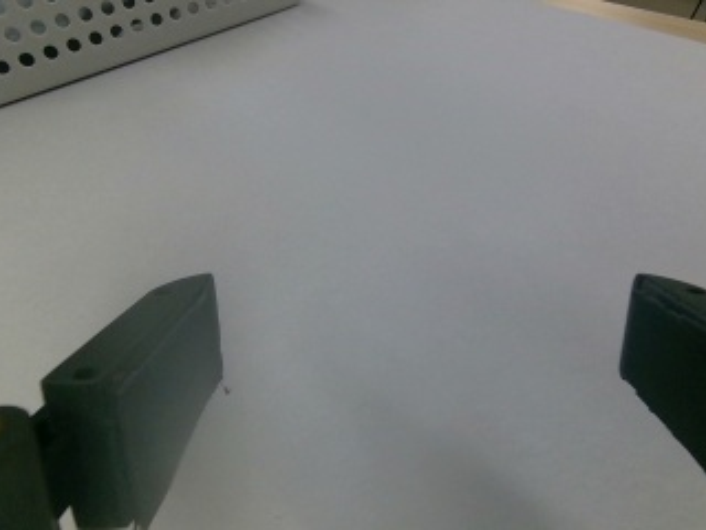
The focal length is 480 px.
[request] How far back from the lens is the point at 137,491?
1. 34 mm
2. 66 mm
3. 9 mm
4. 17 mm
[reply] 2. 66 mm
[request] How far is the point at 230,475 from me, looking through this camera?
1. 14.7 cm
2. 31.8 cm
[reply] 1. 14.7 cm
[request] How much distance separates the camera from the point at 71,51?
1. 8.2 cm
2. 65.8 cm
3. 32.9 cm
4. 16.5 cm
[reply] 3. 32.9 cm
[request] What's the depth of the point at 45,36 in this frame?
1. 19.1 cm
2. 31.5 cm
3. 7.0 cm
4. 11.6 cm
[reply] 2. 31.5 cm
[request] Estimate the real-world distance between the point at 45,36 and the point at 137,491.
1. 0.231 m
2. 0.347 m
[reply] 2. 0.347 m
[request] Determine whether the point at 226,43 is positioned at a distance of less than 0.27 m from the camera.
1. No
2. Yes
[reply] 1. No
